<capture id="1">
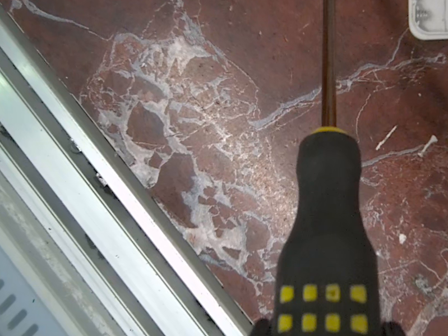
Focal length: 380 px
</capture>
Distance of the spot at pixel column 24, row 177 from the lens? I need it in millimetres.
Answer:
271 mm
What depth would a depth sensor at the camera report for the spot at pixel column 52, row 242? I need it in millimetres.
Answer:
270 mm
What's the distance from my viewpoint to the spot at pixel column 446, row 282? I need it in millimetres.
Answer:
183 mm
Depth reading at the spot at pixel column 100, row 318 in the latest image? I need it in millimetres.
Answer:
263 mm
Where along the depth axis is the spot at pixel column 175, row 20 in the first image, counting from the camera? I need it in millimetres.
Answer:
216 mm
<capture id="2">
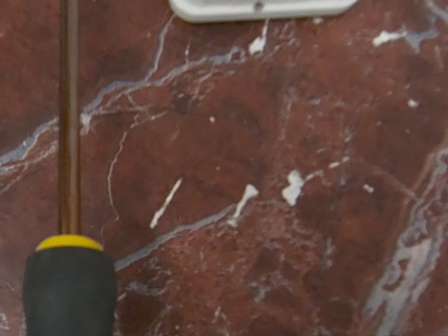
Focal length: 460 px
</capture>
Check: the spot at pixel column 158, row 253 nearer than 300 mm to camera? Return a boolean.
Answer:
True
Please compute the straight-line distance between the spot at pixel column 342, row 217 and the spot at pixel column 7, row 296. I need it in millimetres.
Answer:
97 mm
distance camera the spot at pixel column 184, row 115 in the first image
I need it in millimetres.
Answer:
224 mm
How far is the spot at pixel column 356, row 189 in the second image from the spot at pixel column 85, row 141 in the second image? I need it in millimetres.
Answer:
78 mm
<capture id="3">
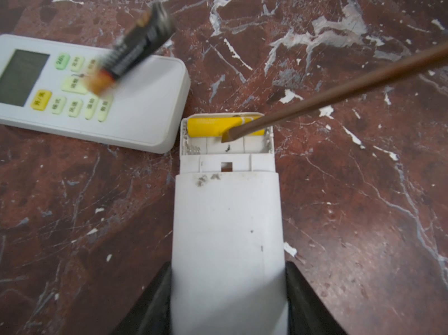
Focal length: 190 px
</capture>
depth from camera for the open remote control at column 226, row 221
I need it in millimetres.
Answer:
87 mm
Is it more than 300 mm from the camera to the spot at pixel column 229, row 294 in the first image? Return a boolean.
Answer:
False
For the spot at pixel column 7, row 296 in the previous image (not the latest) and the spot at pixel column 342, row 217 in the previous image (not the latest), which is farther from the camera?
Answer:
The spot at pixel column 342, row 217 in the previous image (not the latest)
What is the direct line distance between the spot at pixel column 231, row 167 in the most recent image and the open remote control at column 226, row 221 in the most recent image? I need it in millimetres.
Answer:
25 mm
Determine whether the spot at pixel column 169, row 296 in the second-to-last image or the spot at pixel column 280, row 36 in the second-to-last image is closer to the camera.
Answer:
The spot at pixel column 169, row 296 in the second-to-last image
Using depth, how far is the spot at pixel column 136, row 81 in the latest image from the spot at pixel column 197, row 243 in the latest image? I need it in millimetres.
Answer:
93 mm
